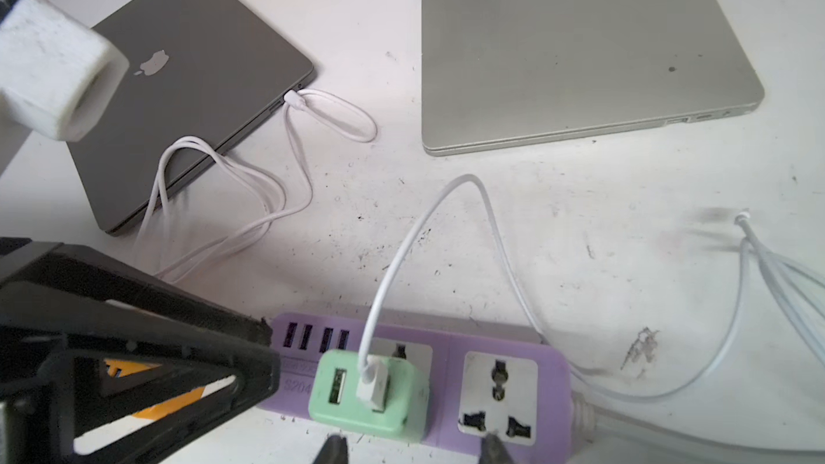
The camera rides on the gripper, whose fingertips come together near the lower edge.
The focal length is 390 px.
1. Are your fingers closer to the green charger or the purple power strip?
the green charger
